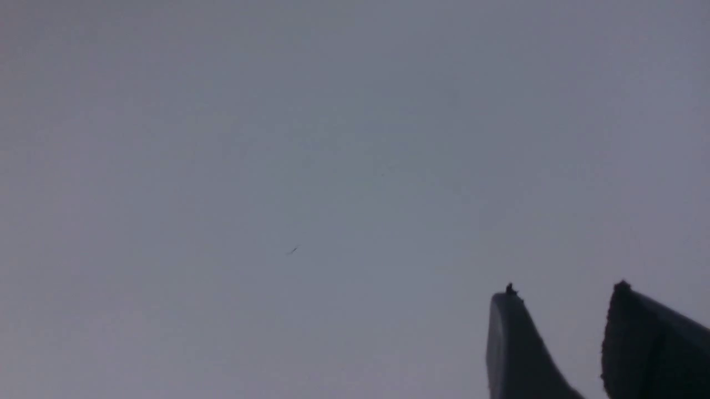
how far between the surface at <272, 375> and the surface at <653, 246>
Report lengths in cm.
Approximately 29.0 cm
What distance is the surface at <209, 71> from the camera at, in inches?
Approximately 14.7 in
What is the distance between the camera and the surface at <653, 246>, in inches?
Approximately 14.5 in
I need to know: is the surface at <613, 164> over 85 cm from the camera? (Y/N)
N
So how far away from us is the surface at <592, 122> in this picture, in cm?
Approximately 37.8 cm
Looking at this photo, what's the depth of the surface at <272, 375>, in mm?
Approximately 351 mm
